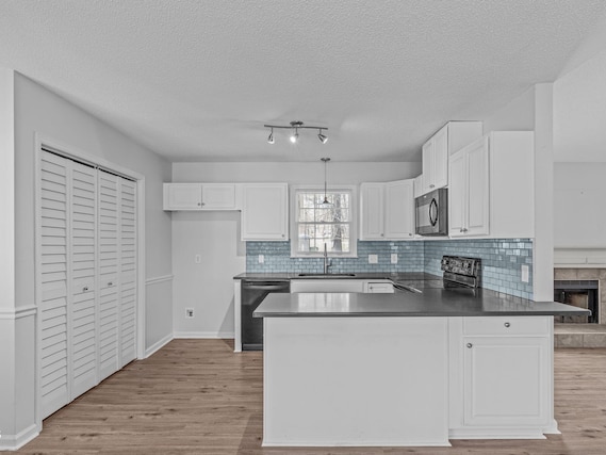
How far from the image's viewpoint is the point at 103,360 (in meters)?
4.00

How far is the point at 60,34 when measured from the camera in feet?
7.28

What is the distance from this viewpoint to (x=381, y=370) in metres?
2.71

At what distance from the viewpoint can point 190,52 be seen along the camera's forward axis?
7.94ft

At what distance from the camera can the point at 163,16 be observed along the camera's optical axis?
2.03 meters

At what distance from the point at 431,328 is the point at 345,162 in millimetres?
3438

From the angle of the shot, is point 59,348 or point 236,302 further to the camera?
point 236,302

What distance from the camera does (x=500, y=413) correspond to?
8.94ft

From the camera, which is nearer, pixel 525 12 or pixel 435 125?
pixel 525 12

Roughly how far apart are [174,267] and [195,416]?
2.88 m

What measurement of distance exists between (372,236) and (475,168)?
7.80 ft

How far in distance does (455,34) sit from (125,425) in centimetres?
322

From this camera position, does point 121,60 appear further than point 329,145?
No

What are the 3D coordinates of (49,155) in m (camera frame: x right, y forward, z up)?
(-1.81, 3.14, 0.52)

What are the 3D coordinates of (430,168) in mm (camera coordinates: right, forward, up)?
(1261, 4286, 577)

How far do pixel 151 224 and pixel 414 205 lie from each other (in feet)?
10.1

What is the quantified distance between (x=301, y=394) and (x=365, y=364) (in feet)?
1.43

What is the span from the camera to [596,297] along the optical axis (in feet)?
18.9

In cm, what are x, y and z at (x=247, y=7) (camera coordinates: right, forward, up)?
(-25, 195, 98)

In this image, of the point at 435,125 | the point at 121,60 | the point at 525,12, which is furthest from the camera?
the point at 435,125

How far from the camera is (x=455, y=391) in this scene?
107 inches

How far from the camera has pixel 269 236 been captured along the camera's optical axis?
216 inches

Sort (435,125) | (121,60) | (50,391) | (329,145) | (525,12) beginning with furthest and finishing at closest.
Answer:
(329,145), (435,125), (50,391), (121,60), (525,12)
